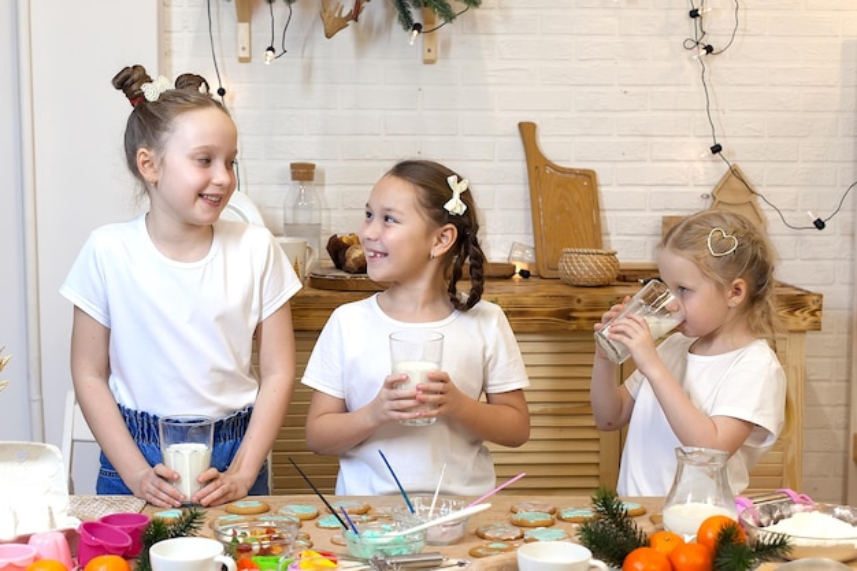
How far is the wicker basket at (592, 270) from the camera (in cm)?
338.6
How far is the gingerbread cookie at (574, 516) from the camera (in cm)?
174.0
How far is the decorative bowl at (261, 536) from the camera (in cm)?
154.0
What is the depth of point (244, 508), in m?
1.78
